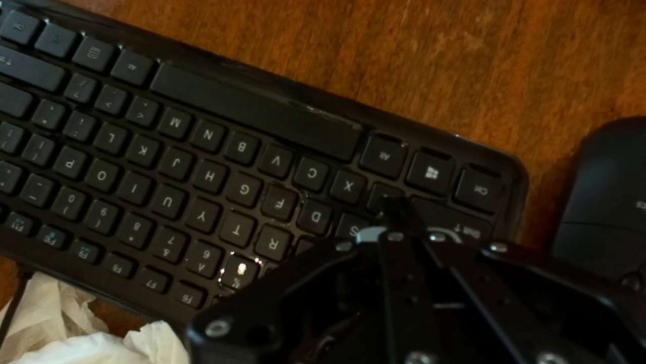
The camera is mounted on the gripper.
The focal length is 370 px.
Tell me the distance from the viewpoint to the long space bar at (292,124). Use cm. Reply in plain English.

The long space bar at (292,124) sits 18.6 cm from the camera.

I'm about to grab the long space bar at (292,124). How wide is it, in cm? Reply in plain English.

The true width of the long space bar at (292,124) is 1.7 cm.

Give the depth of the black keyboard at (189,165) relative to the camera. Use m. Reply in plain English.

Relative to the camera, the black keyboard at (189,165) sits at a depth of 0.185 m.

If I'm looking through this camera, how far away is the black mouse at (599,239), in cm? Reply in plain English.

The black mouse at (599,239) has a depth from the camera of 16.0 cm.

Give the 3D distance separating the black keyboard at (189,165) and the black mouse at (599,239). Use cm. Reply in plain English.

The direct distance between the black keyboard at (189,165) and the black mouse at (599,239) works out to 19.1 cm.

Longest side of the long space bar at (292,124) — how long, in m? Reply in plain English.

In the real world, the longest dimension of the long space bar at (292,124) is about 0.111 m.

